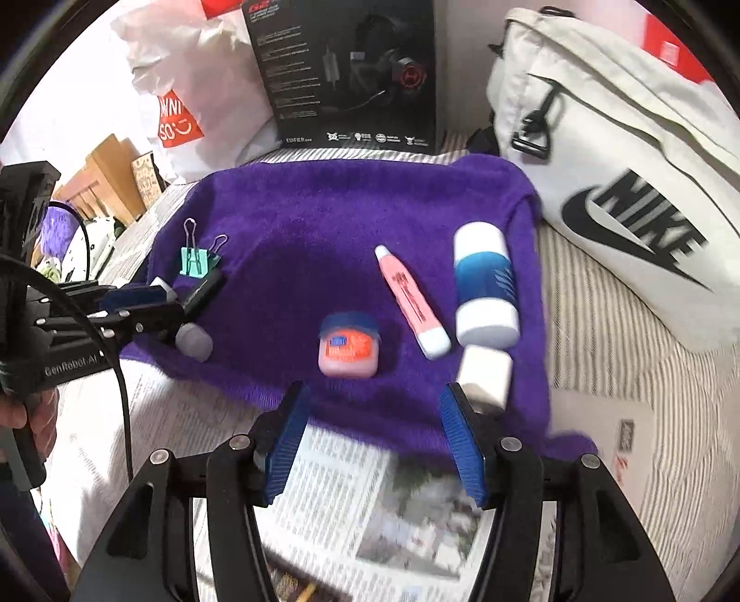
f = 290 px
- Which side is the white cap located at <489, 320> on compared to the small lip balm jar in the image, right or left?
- Right
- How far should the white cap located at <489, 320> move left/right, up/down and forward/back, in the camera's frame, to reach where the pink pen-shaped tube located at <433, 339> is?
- Left 0.025 metres, down 0.011 metres, forward 0.022 metres
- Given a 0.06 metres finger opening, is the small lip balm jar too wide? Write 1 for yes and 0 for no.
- 0
